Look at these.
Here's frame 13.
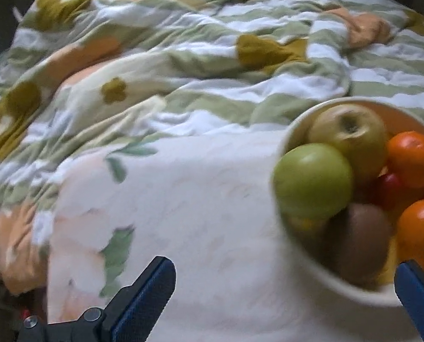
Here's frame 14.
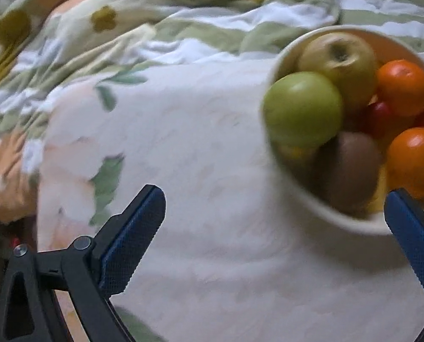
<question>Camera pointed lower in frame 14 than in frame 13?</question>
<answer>Yes.</answer>
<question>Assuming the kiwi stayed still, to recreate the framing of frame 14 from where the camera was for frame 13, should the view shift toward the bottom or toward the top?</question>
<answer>Toward the bottom.</answer>
